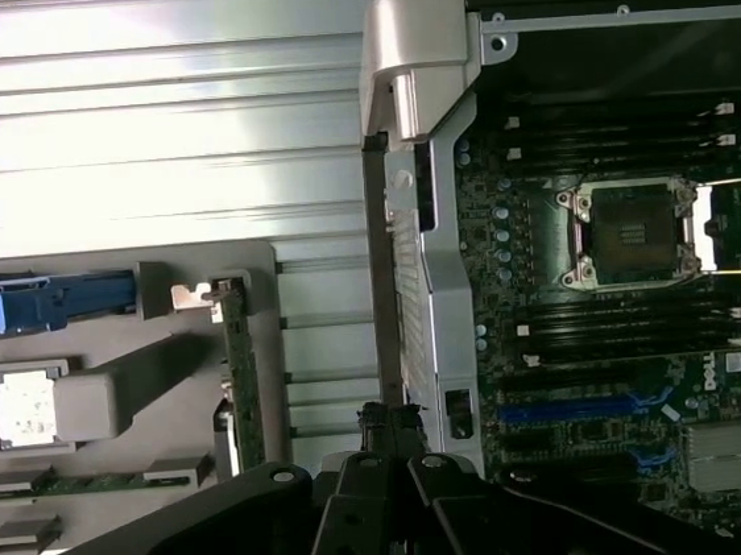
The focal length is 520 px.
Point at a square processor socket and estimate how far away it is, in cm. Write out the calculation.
Pixel: (630, 226)
Edge pixels: (571, 238), (691, 230)
Size in pixels = sqrt((691 - 571)**2 + (238 - 230)**2) = 120 px
True size ~ 8.2 cm
Distance from the camera = focal length * true size / size in pixels = 520 * 8.2 / 120 = 35.5 cm
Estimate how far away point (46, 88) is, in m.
0.366
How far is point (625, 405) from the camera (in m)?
0.354
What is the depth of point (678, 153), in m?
0.350
